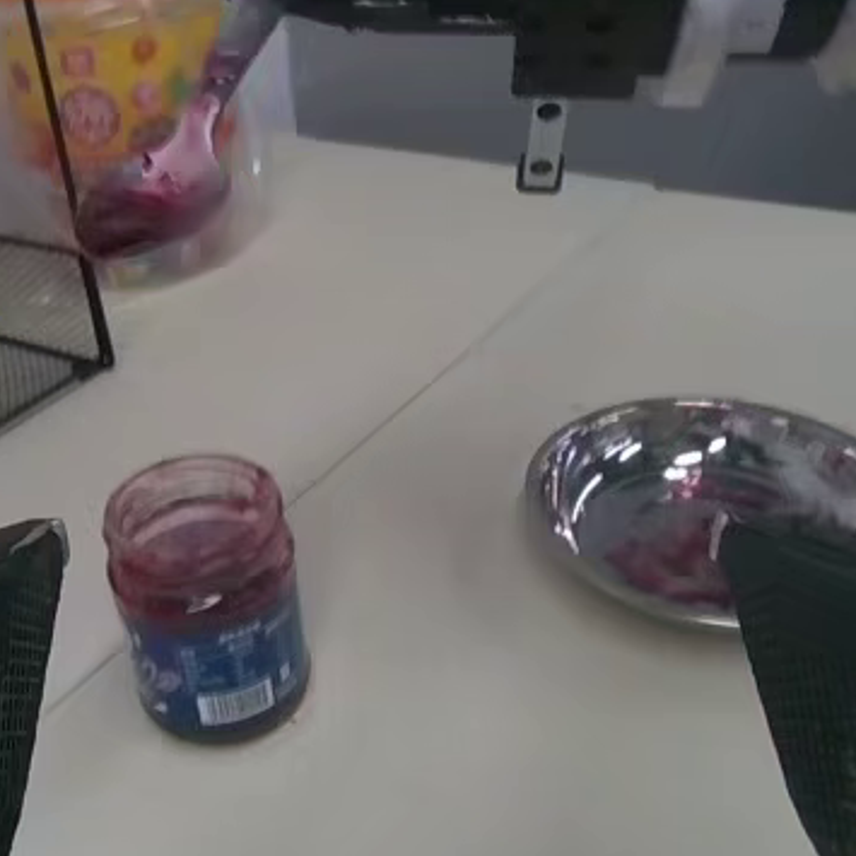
Question: Suppose a robot must pull the jam jar, not push it, so it ends up further off-centre in the image. Which side of the jam jar should the gripper hold, right or left?
Answer: left

Question: To centre the jam jar, which direction would be productive to pan, right or left?
Answer: left

